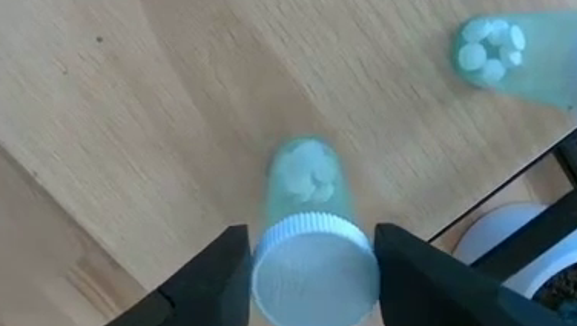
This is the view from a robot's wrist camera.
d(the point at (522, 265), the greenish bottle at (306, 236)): 81 millimetres.
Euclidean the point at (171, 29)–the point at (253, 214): 63 millimetres.
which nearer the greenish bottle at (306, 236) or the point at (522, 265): The greenish bottle at (306, 236).
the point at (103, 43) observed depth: 141 millimetres.
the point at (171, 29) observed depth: 144 millimetres.
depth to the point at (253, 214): 162 millimetres.
